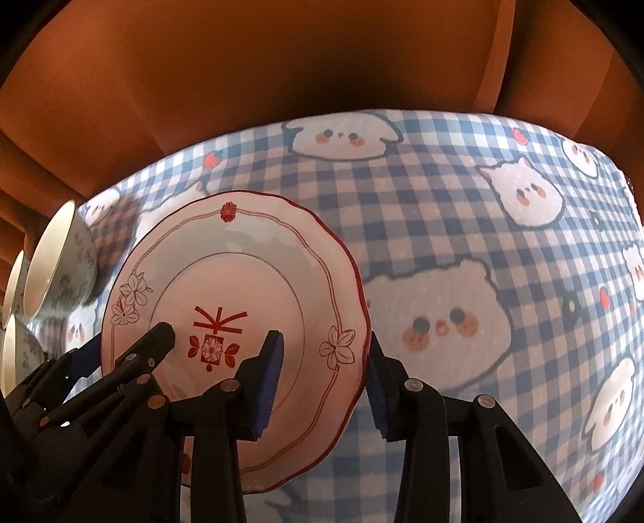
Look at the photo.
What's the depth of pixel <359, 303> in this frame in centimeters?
10.5 centimeters
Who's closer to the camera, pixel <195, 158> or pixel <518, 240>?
pixel <518, 240>
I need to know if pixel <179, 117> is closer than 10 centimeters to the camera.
no
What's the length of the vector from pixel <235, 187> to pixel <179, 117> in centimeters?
12.1 centimeters
